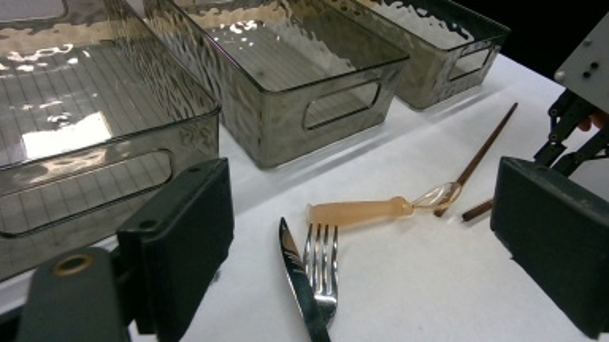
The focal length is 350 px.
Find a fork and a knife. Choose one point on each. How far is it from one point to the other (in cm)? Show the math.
Fork: pixel (317, 257), depth ≈ 23.0 cm
Knife: pixel (297, 276), depth ≈ 20.9 cm
Offset in the image plane ≈ 1.3 cm
Depth offset = 23.0 − 20.9 = 2.1 cm
Straight-line distance = √(offset in the image plane² + depth offset²) = √(1.3² + 2.1²) = 2.5 cm
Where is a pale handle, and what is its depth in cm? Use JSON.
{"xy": [337, 212], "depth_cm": 24.8}
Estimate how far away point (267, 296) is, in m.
0.20
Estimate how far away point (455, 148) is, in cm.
35.2
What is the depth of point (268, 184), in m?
0.27
